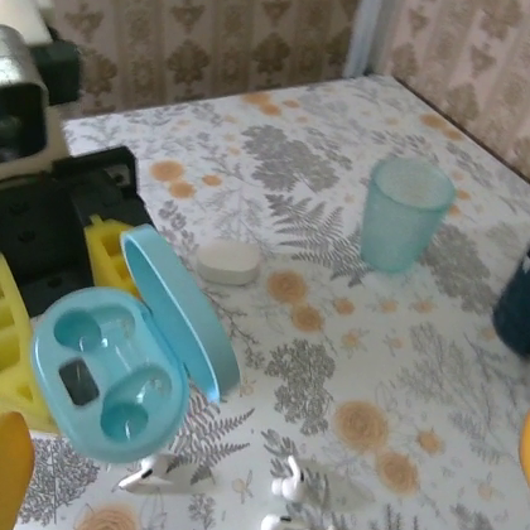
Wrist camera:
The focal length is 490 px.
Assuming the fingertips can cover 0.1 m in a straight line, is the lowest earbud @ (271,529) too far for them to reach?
Yes.

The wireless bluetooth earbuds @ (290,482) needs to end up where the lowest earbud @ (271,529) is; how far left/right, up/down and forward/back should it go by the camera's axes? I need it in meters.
Left: 0.013 m, then down: 0.021 m, then back: 0.020 m.

